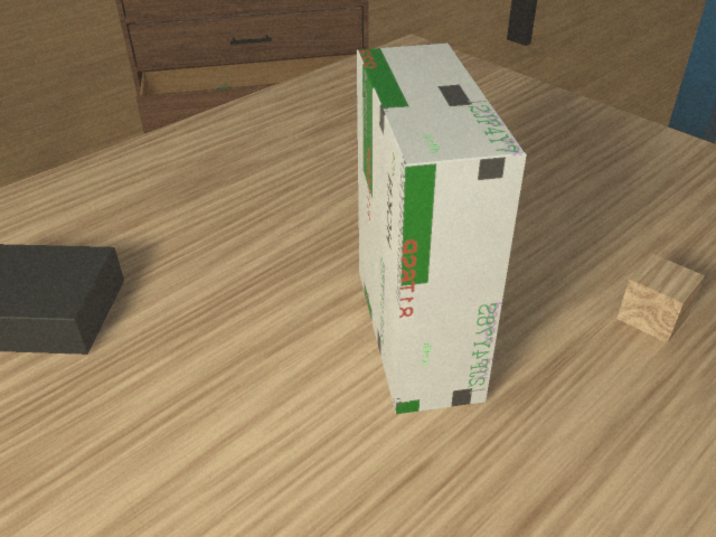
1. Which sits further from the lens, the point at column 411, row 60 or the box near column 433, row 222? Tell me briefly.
It's the point at column 411, row 60.
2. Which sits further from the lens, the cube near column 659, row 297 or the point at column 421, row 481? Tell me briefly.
It's the cube near column 659, row 297.
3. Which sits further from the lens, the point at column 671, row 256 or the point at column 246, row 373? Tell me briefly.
It's the point at column 671, row 256.
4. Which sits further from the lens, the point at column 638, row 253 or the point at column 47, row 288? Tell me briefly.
It's the point at column 638, row 253.
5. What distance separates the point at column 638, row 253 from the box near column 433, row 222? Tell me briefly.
30.7 centimeters or so.
